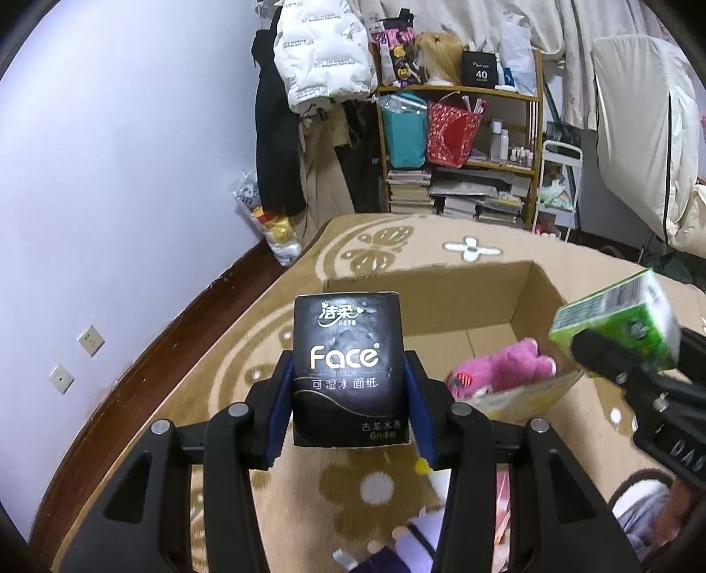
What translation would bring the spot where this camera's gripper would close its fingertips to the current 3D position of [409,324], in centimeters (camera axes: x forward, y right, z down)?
(19.3, 7.3, 1.0)

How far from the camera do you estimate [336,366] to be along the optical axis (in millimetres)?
101

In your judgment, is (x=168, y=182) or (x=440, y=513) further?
(x=168, y=182)

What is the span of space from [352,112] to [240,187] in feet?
2.011

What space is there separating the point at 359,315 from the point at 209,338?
112.8 cm

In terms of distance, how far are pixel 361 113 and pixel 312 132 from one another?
31.6 centimetres

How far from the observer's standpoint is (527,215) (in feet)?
3.277

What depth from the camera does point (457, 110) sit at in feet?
2.582

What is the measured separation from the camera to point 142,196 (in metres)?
0.730

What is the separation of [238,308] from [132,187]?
71.6cm

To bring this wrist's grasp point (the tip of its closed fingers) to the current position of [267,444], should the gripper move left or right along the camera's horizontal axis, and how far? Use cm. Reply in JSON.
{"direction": "left", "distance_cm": 2.3}

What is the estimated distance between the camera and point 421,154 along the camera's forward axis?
38.80 inches

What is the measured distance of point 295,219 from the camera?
3.810ft

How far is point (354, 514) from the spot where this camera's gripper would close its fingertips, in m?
0.184

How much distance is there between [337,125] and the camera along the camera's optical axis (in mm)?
1004

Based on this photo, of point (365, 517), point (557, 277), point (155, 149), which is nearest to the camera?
point (365, 517)

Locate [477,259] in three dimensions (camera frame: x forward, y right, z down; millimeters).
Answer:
(448, 230, -51)

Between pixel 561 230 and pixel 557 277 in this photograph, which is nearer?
pixel 557 277

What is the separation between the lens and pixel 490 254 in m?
0.457

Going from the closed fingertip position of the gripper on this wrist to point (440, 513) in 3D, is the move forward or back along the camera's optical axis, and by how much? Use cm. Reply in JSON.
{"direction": "forward", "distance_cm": 3.1}

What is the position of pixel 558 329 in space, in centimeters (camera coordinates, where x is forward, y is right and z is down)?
(12.6, 12.5, 2.5)

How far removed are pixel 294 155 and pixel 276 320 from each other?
2.639 feet

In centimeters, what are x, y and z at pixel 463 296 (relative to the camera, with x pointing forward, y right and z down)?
(29.3, 13.0, 1.0)

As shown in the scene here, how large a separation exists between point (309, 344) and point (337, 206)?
1149 millimetres

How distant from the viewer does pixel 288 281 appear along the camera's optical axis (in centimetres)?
49.3

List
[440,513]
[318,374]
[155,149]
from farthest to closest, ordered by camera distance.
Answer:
[155,149]
[440,513]
[318,374]

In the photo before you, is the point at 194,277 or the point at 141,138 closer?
the point at 141,138
